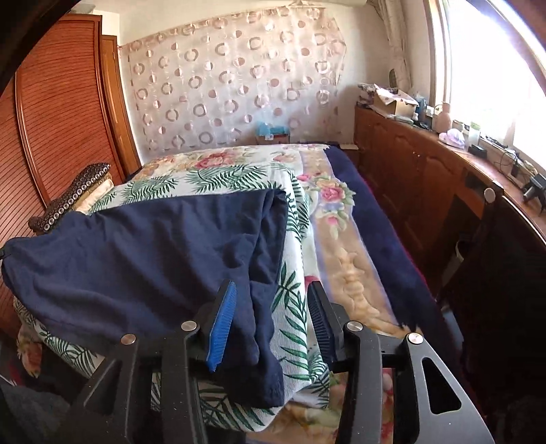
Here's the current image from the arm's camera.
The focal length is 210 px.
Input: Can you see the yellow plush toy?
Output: no
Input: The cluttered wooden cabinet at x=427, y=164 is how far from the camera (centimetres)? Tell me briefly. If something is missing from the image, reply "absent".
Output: 96.8 centimetres, roughly.
